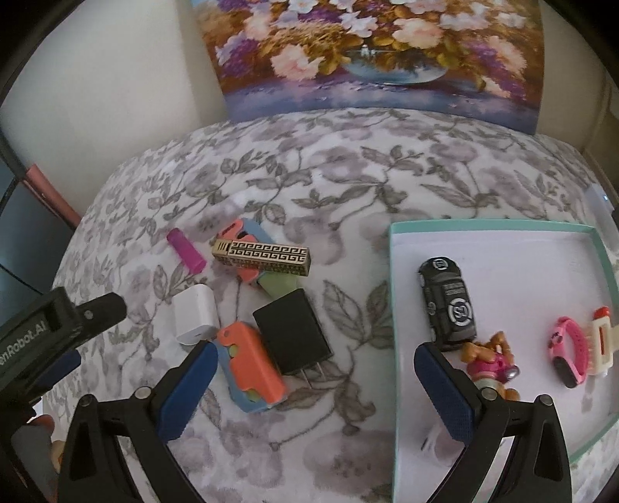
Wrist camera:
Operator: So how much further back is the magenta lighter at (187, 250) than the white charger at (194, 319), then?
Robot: 6.0 centimeters
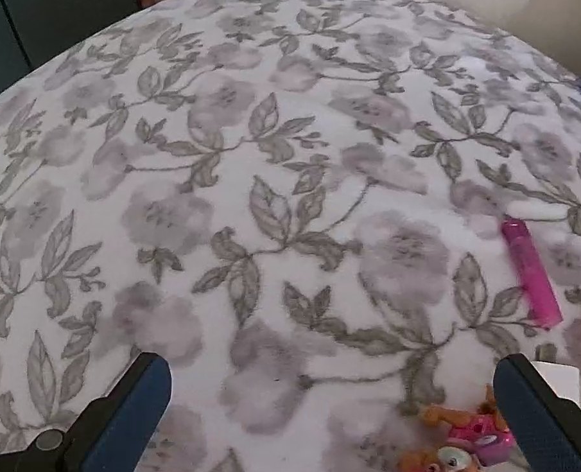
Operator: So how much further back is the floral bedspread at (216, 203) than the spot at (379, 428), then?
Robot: 8.5 centimeters
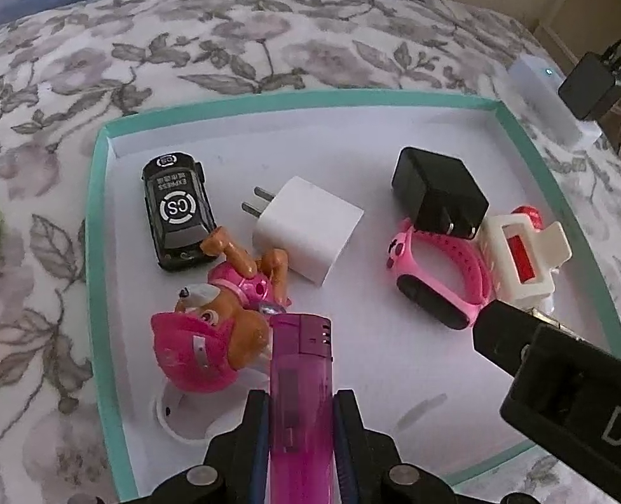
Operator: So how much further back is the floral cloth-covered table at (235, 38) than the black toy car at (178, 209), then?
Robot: 12.5 centimeters
